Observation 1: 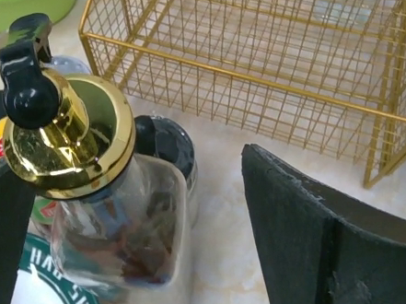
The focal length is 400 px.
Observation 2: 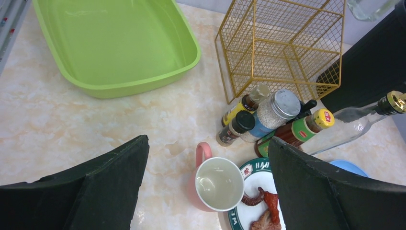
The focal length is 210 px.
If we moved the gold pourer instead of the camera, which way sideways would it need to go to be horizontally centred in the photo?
Left
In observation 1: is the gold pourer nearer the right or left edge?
Left
